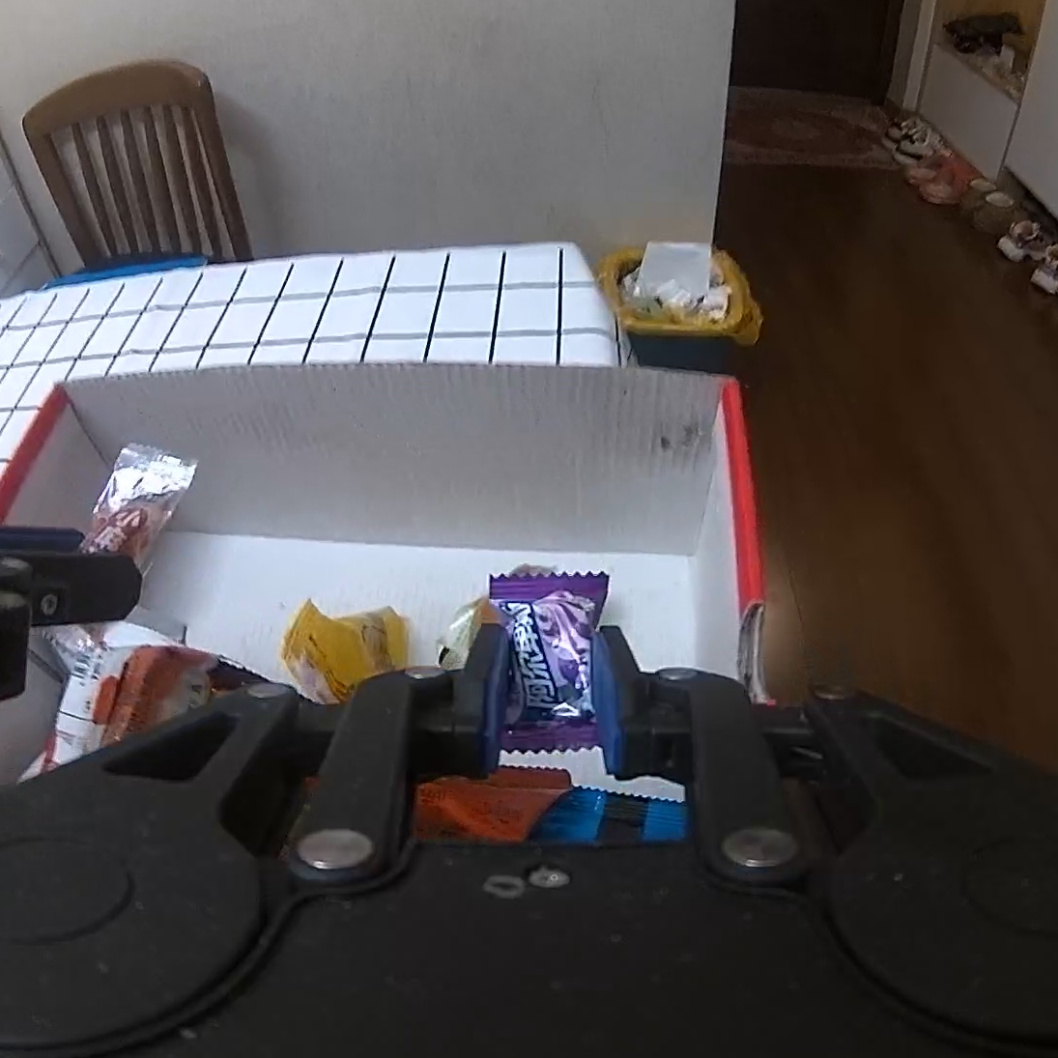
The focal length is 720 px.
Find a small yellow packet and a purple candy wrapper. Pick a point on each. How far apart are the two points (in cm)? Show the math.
Small yellow packet: at (327, 654), depth ≈ 24.2 cm
Purple candy wrapper: at (547, 611), depth ≈ 13.7 cm
Gap in the image plane ≈ 8.7 cm
Depth gap = 24.2 - 13.7 = 10.5 cm
Total distance = √(gap in the image plane² + depth gap²) = √(8.7² + 10.5²) = 13.6 cm
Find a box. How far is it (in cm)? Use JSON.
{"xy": [343, 489], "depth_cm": 29.5}
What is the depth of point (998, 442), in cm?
132.7
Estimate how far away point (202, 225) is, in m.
1.044
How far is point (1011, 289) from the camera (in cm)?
167.9
